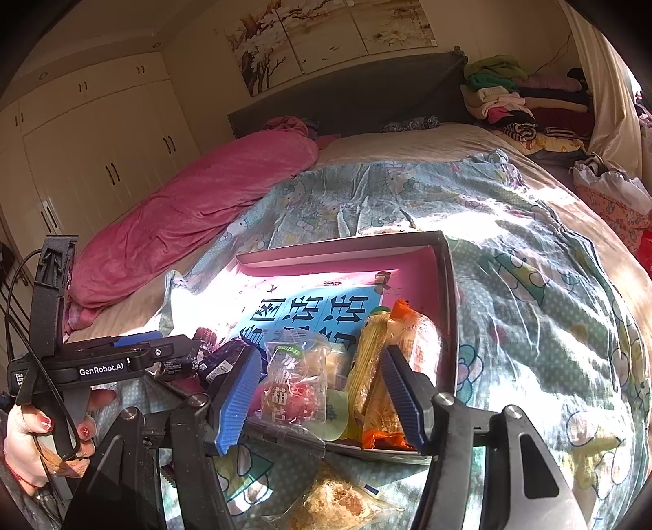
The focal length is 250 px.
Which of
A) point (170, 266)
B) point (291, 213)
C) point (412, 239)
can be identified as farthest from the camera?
point (170, 266)

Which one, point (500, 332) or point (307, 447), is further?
point (500, 332)

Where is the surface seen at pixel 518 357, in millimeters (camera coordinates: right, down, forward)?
(152, 56, 145)

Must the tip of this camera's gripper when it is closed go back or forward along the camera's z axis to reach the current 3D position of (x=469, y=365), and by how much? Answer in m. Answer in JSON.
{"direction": "forward", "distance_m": 0.030}

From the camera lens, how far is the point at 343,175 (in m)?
0.56

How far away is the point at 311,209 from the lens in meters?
0.51

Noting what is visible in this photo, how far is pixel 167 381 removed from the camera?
201mm

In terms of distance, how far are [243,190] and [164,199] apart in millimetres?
265

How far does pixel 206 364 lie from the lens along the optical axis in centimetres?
21.3

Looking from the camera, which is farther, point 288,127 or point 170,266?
point 288,127

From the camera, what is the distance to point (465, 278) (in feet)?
0.76

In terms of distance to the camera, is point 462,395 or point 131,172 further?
point 131,172

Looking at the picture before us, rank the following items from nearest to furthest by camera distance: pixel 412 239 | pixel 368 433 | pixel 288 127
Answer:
pixel 368 433 < pixel 412 239 < pixel 288 127

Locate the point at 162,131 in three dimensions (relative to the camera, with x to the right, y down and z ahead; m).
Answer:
(-1.755, -1.683, 1.920)

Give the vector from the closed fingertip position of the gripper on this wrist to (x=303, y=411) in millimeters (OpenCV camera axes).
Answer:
(-13, 36, 2)

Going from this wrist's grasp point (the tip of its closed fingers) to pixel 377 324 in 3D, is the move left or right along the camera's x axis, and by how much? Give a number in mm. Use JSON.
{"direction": "right", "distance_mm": 39}

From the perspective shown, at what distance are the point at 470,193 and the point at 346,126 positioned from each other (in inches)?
67.17

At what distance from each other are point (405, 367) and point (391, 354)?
1.1 cm

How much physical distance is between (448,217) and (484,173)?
0.23 m

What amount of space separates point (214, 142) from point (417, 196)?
8.940ft

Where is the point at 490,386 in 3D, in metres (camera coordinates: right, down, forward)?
(0.120, 0.072, 0.140)

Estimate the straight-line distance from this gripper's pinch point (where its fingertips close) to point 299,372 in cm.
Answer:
2.5

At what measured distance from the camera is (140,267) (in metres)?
0.56

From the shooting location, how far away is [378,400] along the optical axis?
0.13 m

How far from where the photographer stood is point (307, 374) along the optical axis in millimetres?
142

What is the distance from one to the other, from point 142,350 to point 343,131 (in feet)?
6.79

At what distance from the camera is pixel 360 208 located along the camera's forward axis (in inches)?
17.96
